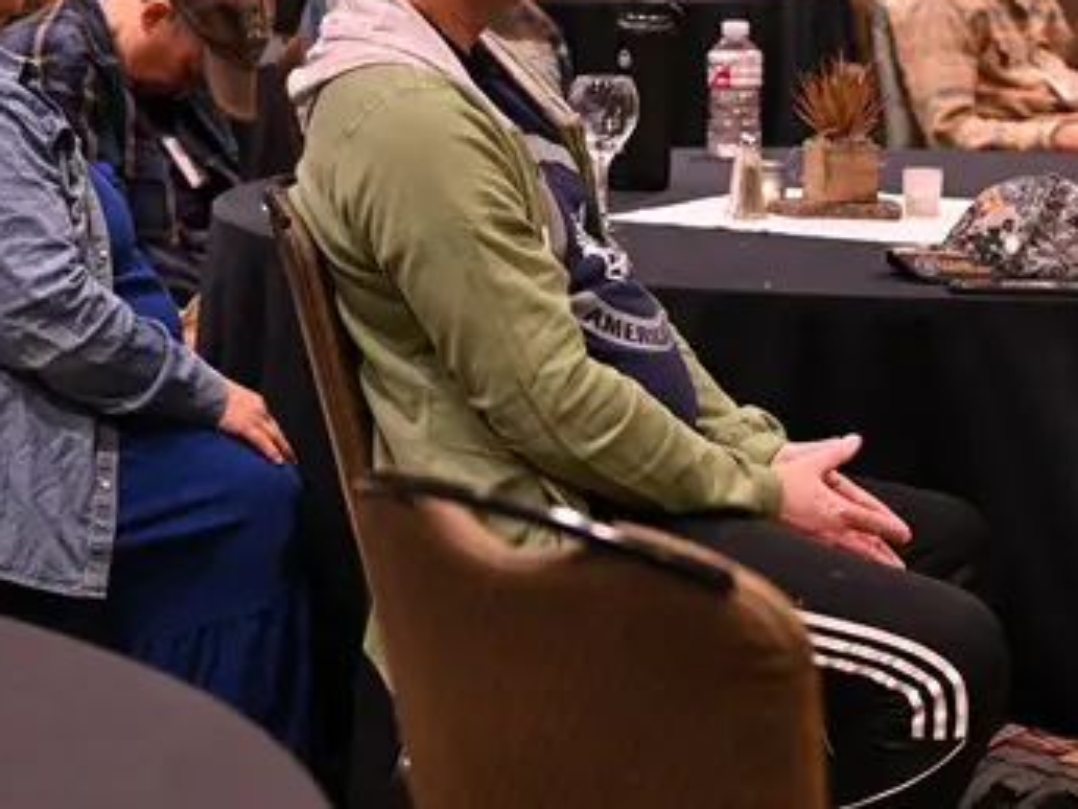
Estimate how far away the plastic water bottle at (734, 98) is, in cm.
497.3
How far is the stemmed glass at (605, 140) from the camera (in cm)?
452.0
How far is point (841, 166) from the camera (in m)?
4.49
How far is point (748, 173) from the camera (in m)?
4.43
